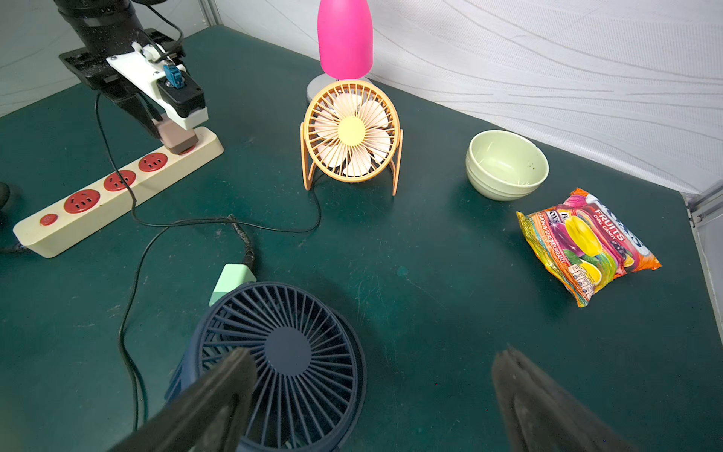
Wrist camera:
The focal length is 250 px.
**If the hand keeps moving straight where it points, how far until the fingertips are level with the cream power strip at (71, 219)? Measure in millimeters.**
221 mm

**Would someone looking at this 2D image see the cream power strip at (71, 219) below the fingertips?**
no

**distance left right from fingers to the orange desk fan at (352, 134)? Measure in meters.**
0.026 m to the left

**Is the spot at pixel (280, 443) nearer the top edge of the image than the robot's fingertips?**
no

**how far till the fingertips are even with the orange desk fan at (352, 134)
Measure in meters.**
0.306 m

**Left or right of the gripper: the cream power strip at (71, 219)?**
left

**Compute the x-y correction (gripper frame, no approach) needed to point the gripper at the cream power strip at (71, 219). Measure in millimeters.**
379 mm to the left; 53 mm down

